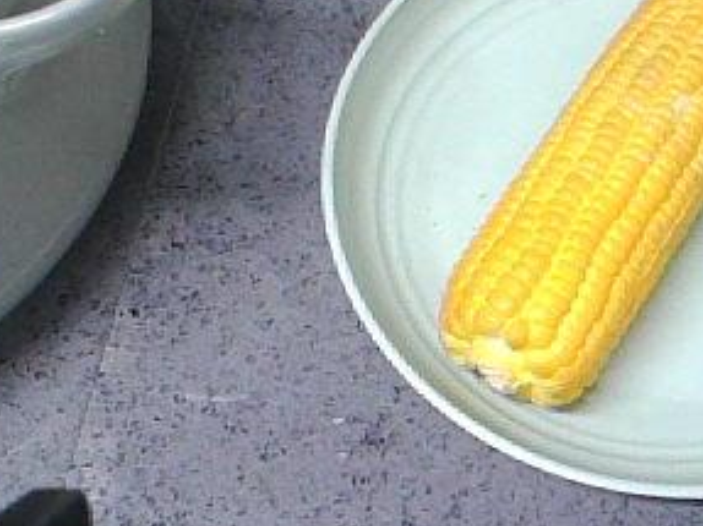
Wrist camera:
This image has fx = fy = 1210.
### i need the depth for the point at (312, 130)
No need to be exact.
39 centimetres

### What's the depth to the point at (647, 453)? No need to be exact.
32 centimetres

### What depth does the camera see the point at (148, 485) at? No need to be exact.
35 centimetres

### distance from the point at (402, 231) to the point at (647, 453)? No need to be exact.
10 centimetres

